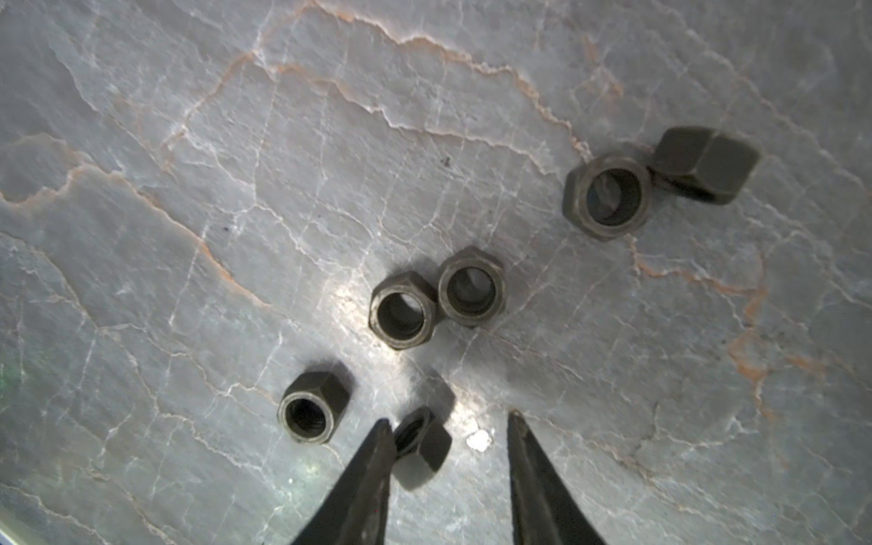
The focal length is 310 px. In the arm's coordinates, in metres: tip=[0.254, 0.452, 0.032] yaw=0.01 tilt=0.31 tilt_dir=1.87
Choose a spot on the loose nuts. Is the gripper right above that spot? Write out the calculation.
Loose nuts: pixel (402, 311)
Spot straight below the gripper: (459, 405)
Gap right in the picture ≈ -0.020 m
Gap up in the picture ≈ 0.033 m
Picture right, in the arm's axes = (cos(yaw), sin(yaw)) = (cos(0.01), sin(0.01)) = (1.000, 0.010)
Picture up, in the arm's axes = (-sin(yaw), cos(yaw)) = (-0.010, 1.000)
Move = gap right × picture right + gap up × picture up = -0.020 × (1.000, 0.010) + 0.033 × (-0.010, 1.000) = (-0.020, 0.033) m
Goal = tip + move = (0.254, 0.452) + (-0.020, 0.033) = (0.234, 0.485) m
Distance to move = √((-0.020)² + 0.033²) = 0.039 m
Lined up (within 0.02 m)? 0.039 ≥ 0.02, so no
